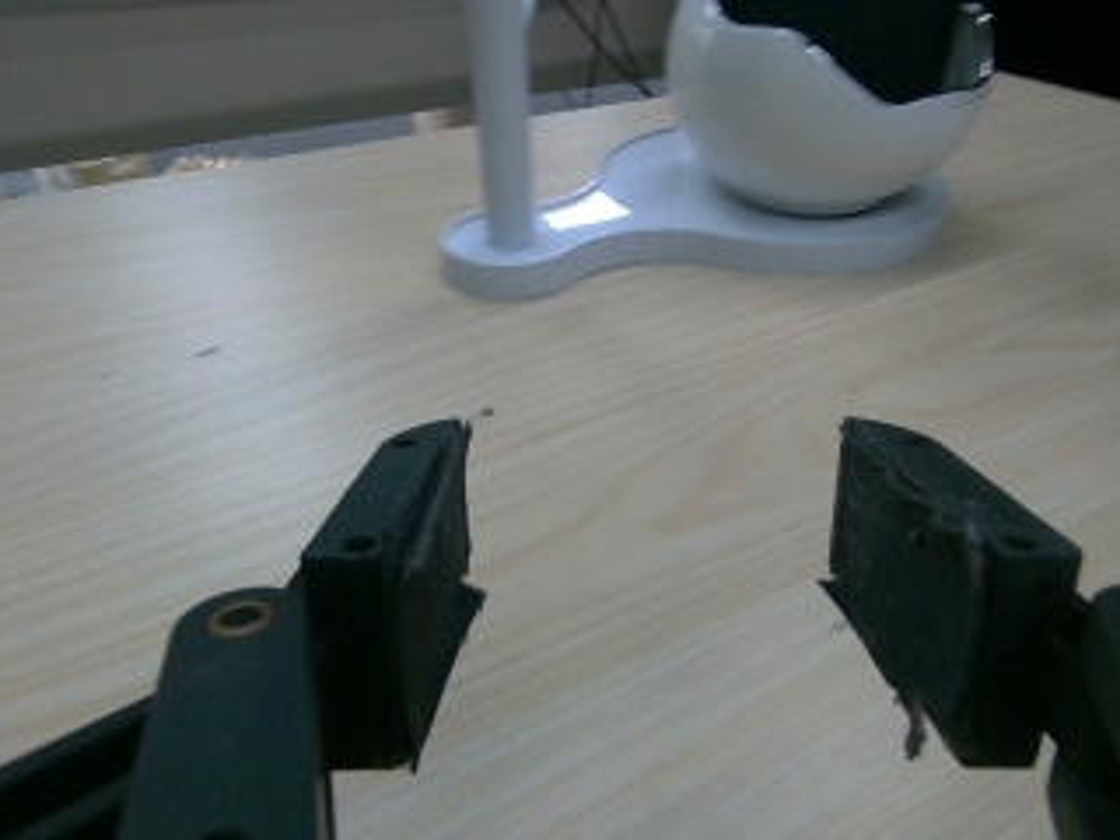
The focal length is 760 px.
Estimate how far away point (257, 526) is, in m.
0.202
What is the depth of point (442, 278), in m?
0.316
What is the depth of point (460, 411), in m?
0.244
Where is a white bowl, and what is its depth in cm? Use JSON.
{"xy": [817, 148], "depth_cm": 29.4}
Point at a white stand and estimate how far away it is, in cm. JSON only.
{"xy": [649, 215], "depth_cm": 33.1}
